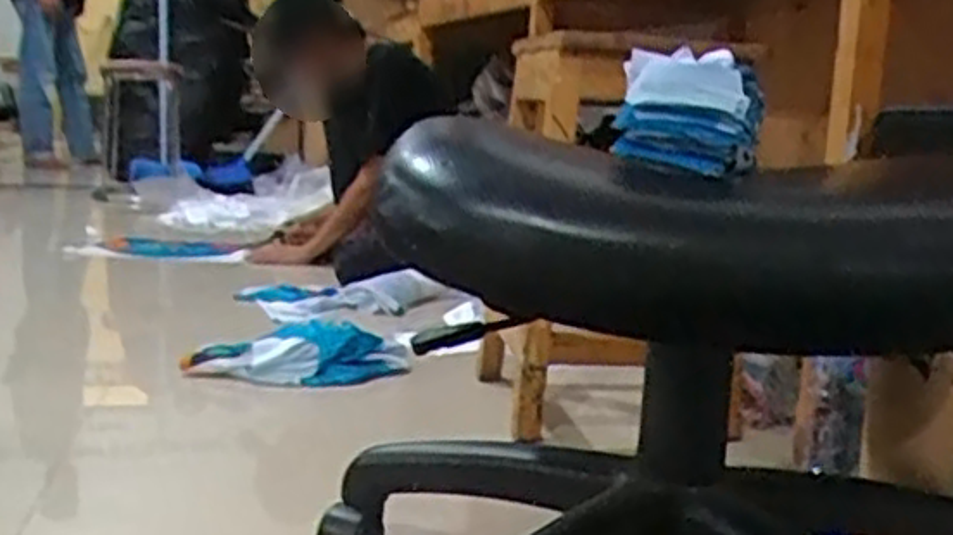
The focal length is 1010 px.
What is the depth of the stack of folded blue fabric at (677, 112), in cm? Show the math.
Opposite edges: (614, 118), (762, 118)
Physical span ≈ 9.0 cm
Apparent span = 762 - 614 = 148 px
Depth = focal length * physical span / apparent span = 1010 * 9.0 / 148 = 61.4 cm
